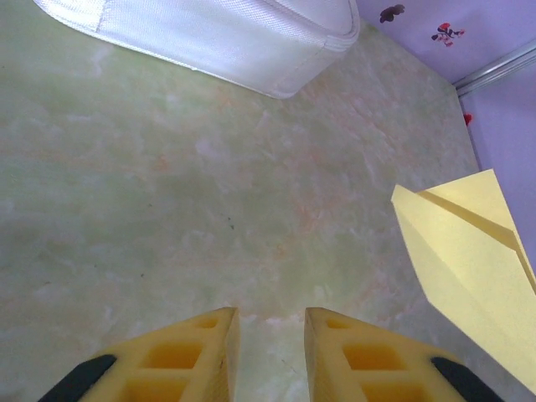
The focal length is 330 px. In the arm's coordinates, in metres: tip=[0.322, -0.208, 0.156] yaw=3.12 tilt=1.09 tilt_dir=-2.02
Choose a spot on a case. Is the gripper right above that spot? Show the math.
Case: pixel (210, 34)
Going straight down, the gripper lands at: (126, 324)
Gap right in the image ≈ 0.007 m
Gap up in the image ≈ 0.202 m
Image right, in the arm's axes = (cos(yaw), sin(yaw)) = (cos(3.12), sin(3.12)) = (-1.000, 0.022)
Image up, in the arm's axes = (-sin(yaw), cos(yaw)) = (-0.022, -1.000)
Move = gap right × image right + gap up × image up = 0.007 × (-1.000, 0.022) + 0.202 × (-0.022, -1.000) = (-0.011, -0.202) m
Target = tip + move = (0.322, -0.208) + (-0.011, -0.202) = (0.311, -0.410) m
Distance to move = √((-0.011)² + (-0.202)²) = 0.202 m
Lined up (within 0.02 m)? 0.202 ≥ 0.02, so no
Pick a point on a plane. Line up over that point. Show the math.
Plane: pixel (469, 252)
Going straight down, the gripper lands at: (126, 324)
Gap right in the image ≈ 0.196 m
Gap up in the image ≈ 0.054 m
Image right, in the arm's axes = (cos(yaw), sin(yaw)) = (cos(3.12), sin(3.12)) = (-1.000, 0.022)
Image up, in the arm's axes = (-sin(yaw), cos(yaw)) = (-0.022, -1.000)
Move = gap right × image right + gap up × image up = 0.196 × (-1.000, 0.022) + 0.054 × (-0.022, -1.000) = (-0.197, -0.050) m
Target = tip + move = (0.322, -0.208) + (-0.197, -0.050) = (0.125, -0.258) m
Distance to move = √((-0.197)² + (-0.050)²) = 0.203 m
Lined up before the move (within 0.02 m)? 0.203 ≥ 0.02, so no
